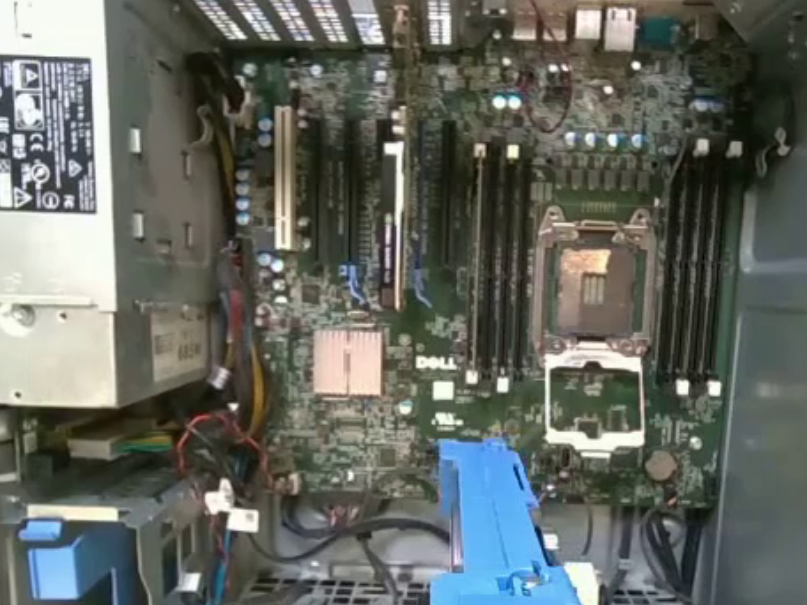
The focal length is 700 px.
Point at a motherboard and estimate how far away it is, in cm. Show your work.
Location: (487, 229)
Edges: (248, 248), (736, 264)
Span in pixels = sqrt((736 - 248)**2 + (264 - 248)**2) = 488 px
Real span ~ 31.8 cm
Depth = focal length * real span / span in pixels = 700 * 31.8 / 488 = 45.6 cm
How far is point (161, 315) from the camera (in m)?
0.369
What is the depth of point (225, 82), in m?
0.384
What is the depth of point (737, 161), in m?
0.440
